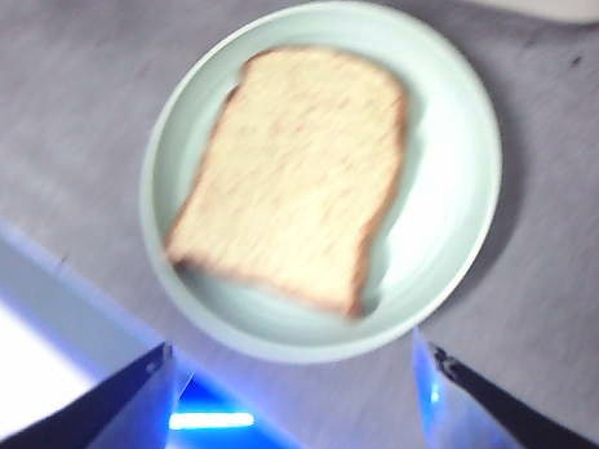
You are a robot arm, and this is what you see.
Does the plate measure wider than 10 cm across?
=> Yep.
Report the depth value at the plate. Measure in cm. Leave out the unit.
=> 30.2
